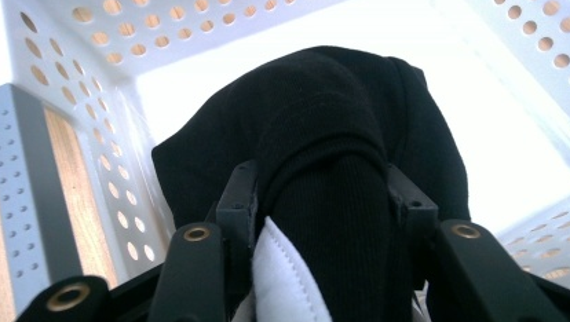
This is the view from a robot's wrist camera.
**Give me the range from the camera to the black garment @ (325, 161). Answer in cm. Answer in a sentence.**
I'd say 8.0 centimeters.

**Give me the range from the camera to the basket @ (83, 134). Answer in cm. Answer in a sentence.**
I'd say 13.5 centimeters.

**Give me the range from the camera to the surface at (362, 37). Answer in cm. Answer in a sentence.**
I'd say 21.9 centimeters.

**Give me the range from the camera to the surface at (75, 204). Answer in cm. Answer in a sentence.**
I'd say 17.3 centimeters.

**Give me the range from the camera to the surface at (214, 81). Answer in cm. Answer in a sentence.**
I'd say 20.3 centimeters.

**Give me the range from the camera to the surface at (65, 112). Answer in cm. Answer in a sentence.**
I'd say 12.8 centimeters.

